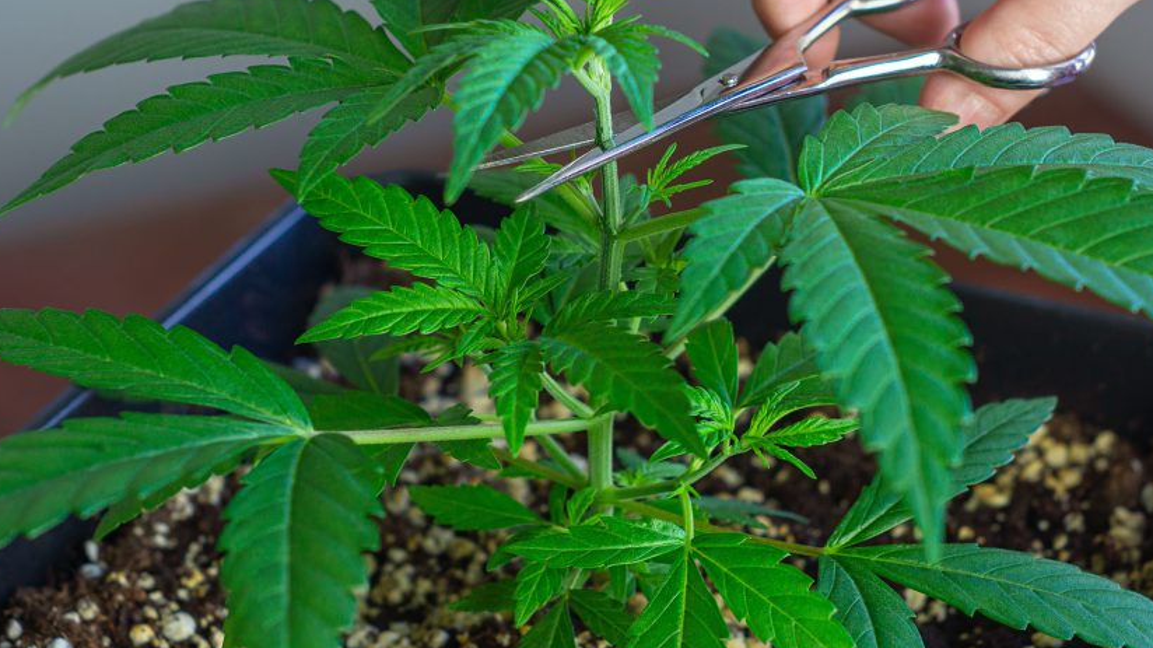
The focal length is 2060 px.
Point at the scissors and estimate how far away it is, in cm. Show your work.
Location: (787, 81)
Edges: (477, 168), (1092, 48)
Size in pixels = √((1092 − 477)² + (168 − 48)²) = 627 px
Real size ≈ 10.8 cm
Distance = focal length × real size ÷ size in pixels = 2060 × 10.8 ÷ 627 = 35.5 cm
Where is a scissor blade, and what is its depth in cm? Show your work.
Location: (617, 122)
Edges: (477, 168), (759, 56)
Size in pixels = √((759 − 477)² + (168 − 56)²) = 303 px
Real size ≈ 5.0 cm
Distance = focal length × real size ÷ size in pixels = 2060 × 5.0 ÷ 303 = 34.0 cm
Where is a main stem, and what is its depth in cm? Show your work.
Location: (607, 280)
Edges: (599, 62), (599, 491)
Size in pixels = 491 − 62 = 429 px
Real size ≈ 6.9 cm
Distance = focal length × real size ÷ size in pixels = 2060 × 6.9 ÷ 429 = 33.1 cm
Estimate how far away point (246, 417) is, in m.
0.308
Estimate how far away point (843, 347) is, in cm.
27.0
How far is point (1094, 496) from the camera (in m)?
0.431
